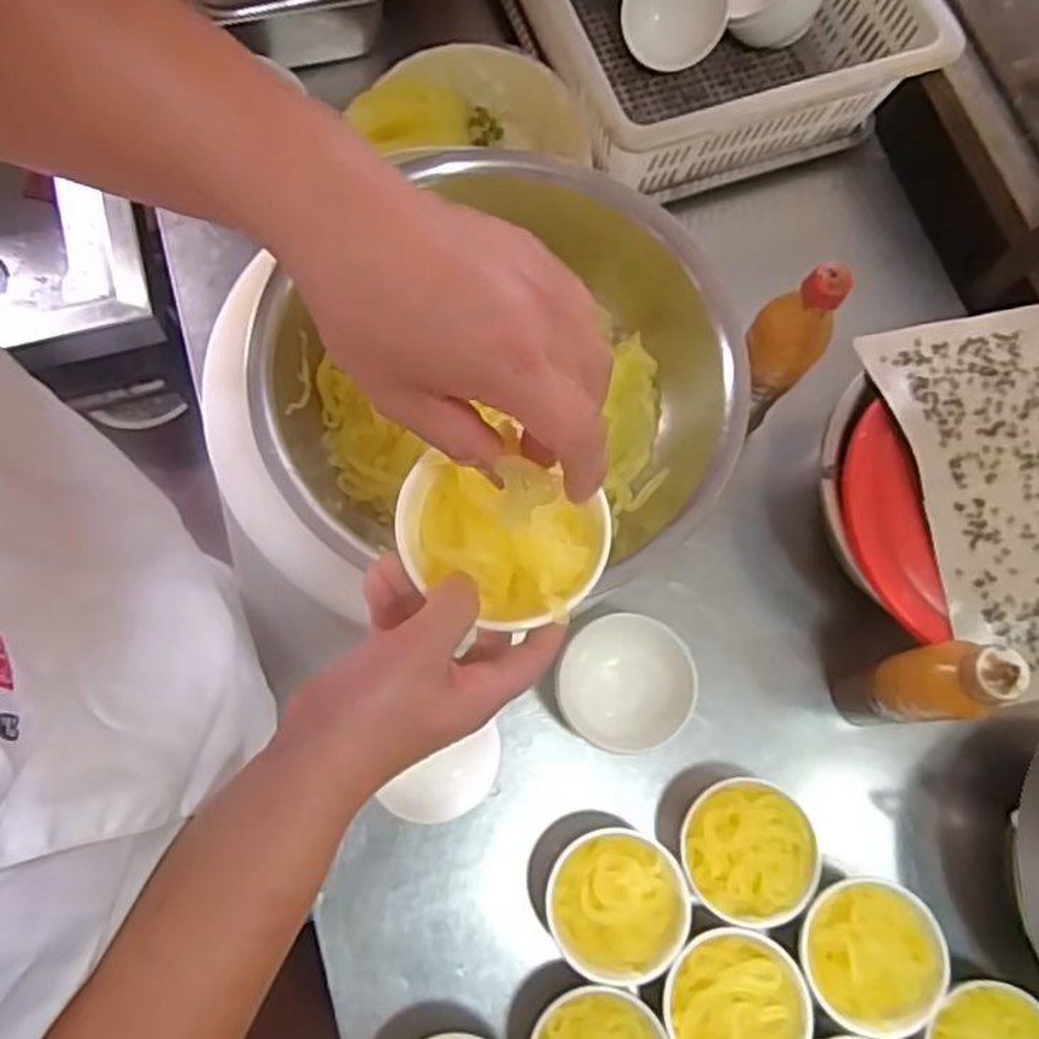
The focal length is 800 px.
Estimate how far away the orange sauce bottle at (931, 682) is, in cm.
64.0
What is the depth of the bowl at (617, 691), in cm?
72.0
